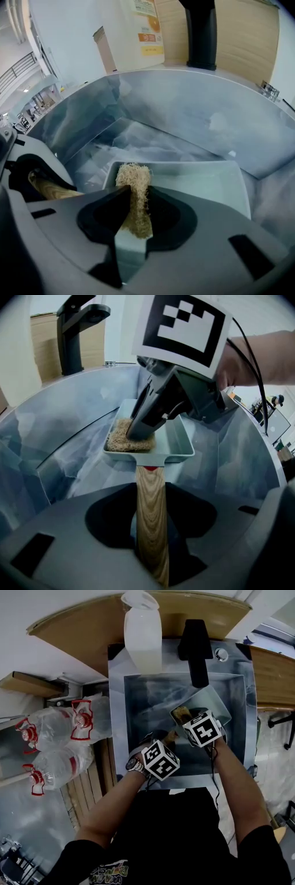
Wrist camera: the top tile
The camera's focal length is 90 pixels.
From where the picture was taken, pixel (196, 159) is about 6.3 inches away.
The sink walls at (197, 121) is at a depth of 5.2 inches.
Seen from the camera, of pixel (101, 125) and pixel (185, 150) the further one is pixel (101, 125).
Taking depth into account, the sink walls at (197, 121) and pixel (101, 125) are 9.4 inches apart.
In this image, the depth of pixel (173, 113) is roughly 5.9 inches.
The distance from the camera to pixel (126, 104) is 8.3 inches.
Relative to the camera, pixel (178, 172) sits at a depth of 5.4 inches.
